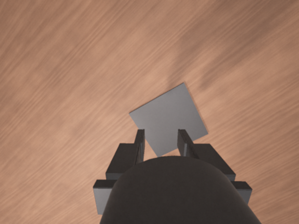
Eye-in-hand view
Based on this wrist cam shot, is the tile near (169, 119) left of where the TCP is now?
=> no
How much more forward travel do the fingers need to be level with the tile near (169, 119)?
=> I'd say 6 cm.
